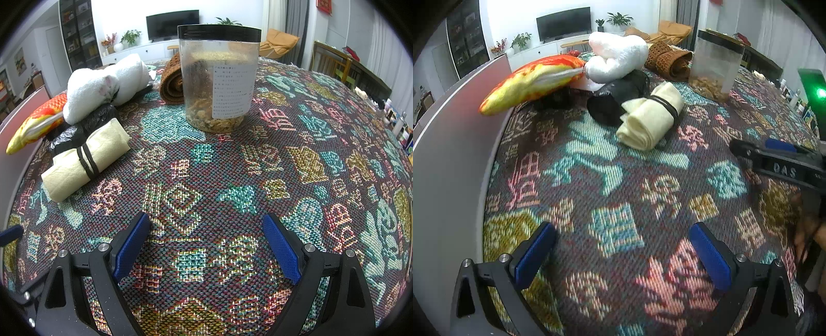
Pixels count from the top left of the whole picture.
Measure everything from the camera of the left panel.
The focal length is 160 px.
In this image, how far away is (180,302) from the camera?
7.3cm

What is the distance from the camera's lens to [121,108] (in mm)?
216

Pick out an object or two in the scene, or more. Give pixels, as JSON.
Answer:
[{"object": "clear plastic jar", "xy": [219, 77]}]

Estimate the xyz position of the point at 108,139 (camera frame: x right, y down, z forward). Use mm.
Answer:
(-94, -30, 132)

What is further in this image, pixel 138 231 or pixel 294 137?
pixel 294 137

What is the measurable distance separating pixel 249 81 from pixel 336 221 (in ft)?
0.493

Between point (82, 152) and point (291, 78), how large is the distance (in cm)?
43.3

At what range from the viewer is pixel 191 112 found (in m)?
0.161

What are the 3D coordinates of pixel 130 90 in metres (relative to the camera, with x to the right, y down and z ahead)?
(-0.105, -0.113, 0.186)

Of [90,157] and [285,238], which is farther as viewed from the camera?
[90,157]

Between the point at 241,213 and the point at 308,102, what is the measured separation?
0.254 meters

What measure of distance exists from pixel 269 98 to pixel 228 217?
20.5 cm

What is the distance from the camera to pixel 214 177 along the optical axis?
5.17 inches

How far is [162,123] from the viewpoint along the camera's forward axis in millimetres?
180

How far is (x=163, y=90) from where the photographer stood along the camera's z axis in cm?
19.0

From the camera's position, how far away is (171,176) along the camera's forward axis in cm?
13.4

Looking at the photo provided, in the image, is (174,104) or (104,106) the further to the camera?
(174,104)

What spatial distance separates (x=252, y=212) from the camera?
0.366ft
